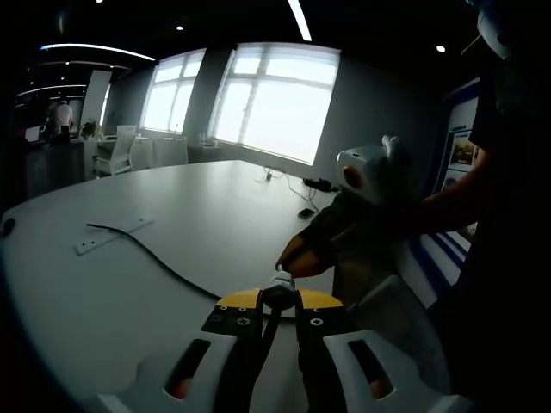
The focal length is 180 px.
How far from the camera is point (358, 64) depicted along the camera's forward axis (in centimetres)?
166.6

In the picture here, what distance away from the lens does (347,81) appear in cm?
180.1

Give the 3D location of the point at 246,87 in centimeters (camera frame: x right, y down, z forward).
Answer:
(-49.8, -188.5, 234.8)

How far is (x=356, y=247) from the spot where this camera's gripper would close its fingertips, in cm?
11.3

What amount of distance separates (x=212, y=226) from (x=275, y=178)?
1099 millimetres

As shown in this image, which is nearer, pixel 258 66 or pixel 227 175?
pixel 227 175

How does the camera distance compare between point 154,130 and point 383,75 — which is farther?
point 154,130

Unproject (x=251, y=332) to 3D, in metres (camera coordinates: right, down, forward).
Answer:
(-0.012, 0.055, 0.066)

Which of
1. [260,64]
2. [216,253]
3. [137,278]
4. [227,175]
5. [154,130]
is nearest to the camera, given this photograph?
[137,278]

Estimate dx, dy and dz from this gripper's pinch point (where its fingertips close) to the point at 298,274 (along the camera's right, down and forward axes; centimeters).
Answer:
(1.9, 1.6, 8.0)

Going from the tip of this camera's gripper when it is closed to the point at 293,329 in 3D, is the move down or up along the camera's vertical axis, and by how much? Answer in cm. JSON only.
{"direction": "down", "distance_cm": 17.8}

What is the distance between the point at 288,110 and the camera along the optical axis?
2249 mm

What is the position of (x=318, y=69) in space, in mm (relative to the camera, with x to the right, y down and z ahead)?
(560, -1930, 1934)

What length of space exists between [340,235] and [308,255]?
0.145 feet

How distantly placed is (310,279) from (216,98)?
3.085m

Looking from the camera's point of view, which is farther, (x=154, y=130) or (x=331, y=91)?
(x=154, y=130)

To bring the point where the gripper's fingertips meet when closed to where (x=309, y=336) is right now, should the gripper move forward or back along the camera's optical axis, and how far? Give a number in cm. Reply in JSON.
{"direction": "back", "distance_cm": 5.4}

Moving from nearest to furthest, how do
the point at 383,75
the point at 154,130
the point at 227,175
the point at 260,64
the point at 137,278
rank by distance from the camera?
the point at 137,278 → the point at 227,175 → the point at 383,75 → the point at 260,64 → the point at 154,130

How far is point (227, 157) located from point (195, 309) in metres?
2.653

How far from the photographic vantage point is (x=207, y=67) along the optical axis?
7.852 ft

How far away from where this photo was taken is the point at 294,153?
7.834 ft

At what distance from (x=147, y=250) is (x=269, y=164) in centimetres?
223.6

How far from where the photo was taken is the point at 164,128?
3.043 m

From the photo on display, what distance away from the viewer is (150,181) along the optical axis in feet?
2.621

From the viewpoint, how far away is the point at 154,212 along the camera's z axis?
21.25 inches

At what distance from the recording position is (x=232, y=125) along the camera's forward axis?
2.582 m

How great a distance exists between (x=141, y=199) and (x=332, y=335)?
799mm
